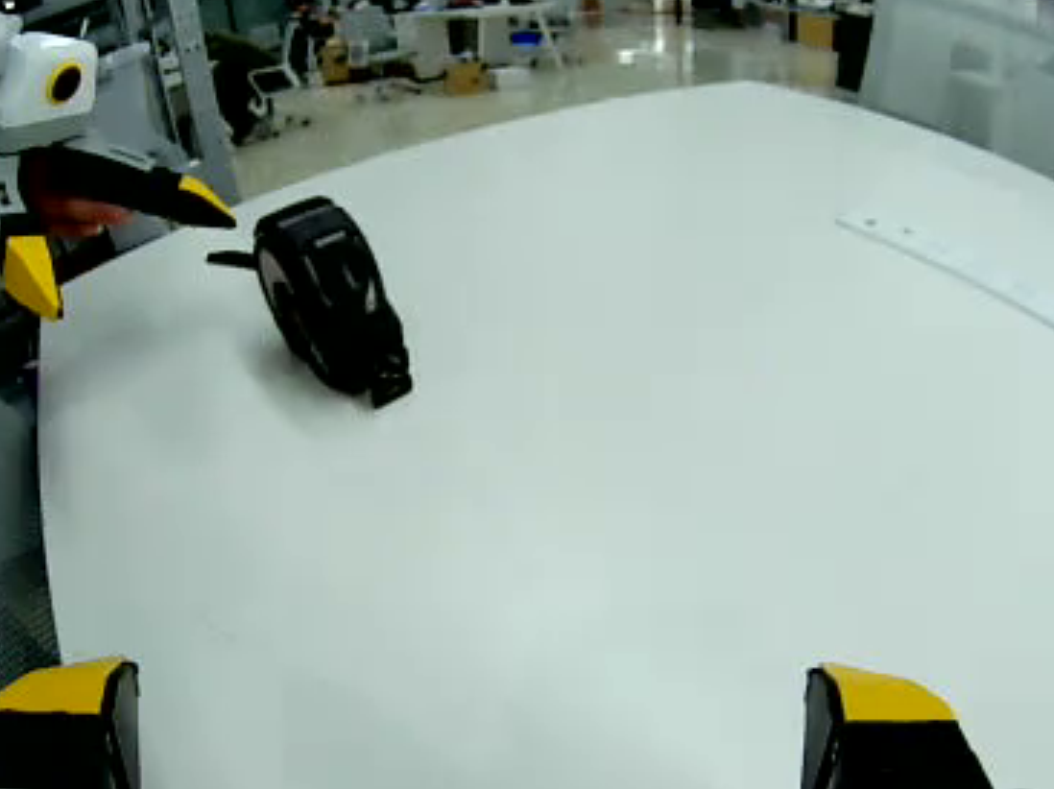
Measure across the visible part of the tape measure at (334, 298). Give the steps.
Actual size: about 11.6 cm
Endpoints: (263, 219), (410, 382)
Size in pixels = sqrt((410 - 263)^2 + (382 - 219)^2) = 219 px
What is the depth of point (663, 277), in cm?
37.3
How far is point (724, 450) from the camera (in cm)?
24.0
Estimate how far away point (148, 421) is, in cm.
31.7
